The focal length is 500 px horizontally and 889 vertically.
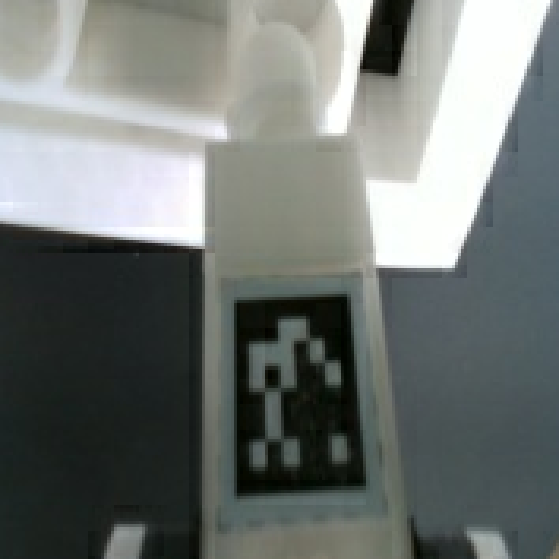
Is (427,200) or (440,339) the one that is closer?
(427,200)

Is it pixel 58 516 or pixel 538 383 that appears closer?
pixel 538 383

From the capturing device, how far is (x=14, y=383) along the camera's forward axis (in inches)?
8.63

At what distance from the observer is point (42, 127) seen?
0.428ft

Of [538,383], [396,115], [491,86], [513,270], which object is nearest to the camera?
[491,86]

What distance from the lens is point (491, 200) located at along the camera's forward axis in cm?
18.7

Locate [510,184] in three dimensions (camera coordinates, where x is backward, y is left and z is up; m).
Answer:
(-0.184, -0.084, 0.019)

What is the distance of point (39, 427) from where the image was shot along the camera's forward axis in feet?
0.769

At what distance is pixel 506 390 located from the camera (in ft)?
0.775

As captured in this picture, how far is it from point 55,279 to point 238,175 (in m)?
0.134

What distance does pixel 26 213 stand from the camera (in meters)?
0.141

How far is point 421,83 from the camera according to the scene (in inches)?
5.52

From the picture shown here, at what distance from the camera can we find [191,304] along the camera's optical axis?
0.666 ft

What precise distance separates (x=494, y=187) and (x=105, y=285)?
149 millimetres

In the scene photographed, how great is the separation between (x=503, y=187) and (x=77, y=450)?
0.202 m

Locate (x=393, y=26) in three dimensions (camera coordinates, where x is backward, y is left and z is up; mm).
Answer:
(-151, -34, 43)

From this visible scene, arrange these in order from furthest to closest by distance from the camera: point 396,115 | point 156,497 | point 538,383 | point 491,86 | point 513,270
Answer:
point 156,497 > point 538,383 > point 513,270 > point 396,115 > point 491,86

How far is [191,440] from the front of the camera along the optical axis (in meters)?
0.244

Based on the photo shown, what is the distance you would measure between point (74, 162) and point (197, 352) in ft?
0.299

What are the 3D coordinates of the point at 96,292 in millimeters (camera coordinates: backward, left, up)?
(-198, 73, -3)

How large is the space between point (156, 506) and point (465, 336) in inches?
6.54
